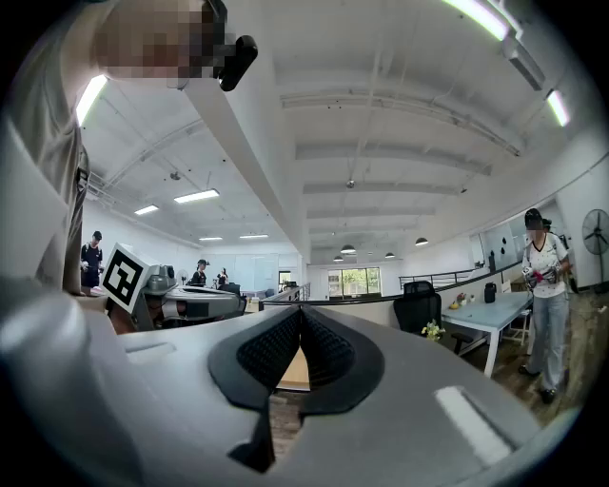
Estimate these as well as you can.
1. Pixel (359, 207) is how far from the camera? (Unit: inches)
~201.4 inches
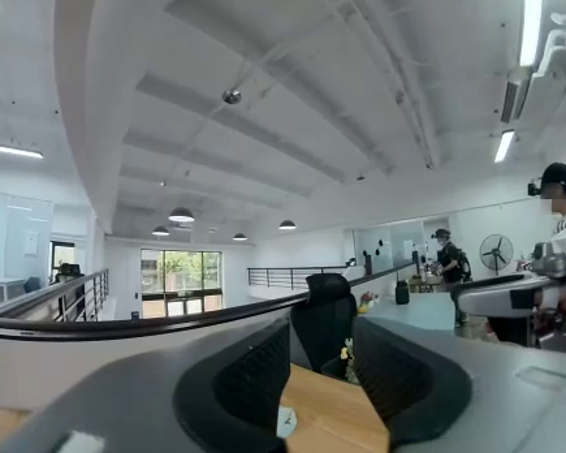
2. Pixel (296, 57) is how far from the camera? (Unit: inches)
~81.1 inches
